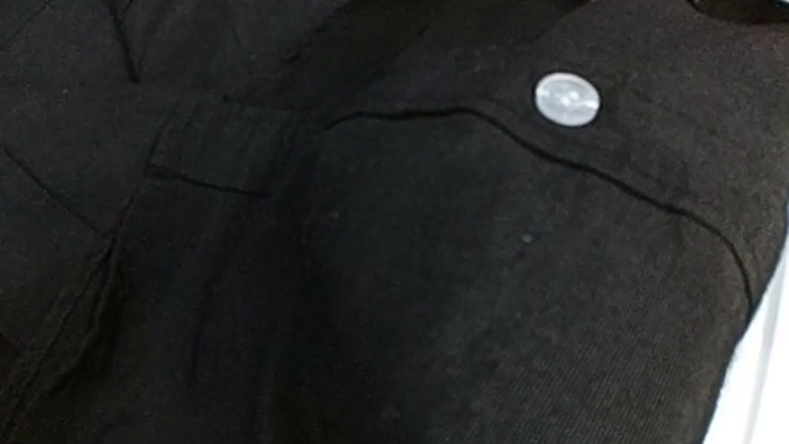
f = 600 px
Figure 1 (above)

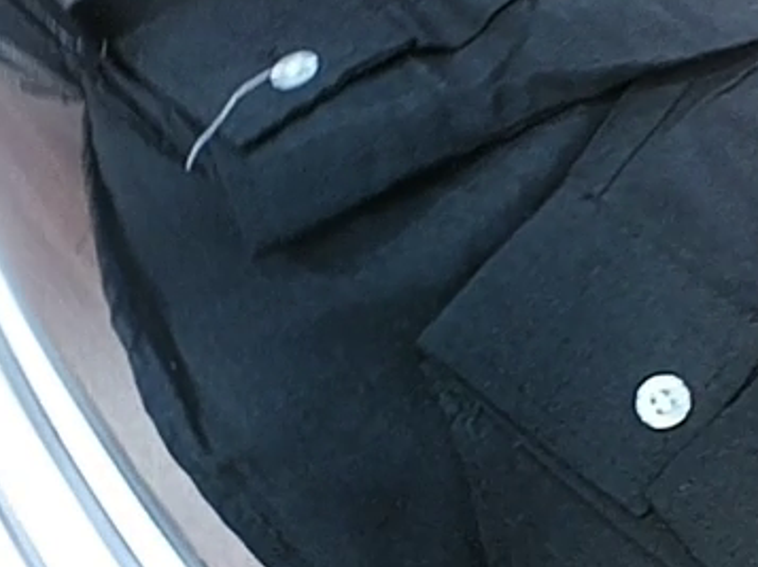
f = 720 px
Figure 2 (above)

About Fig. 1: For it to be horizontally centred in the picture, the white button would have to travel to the left.
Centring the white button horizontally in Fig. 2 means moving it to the left.
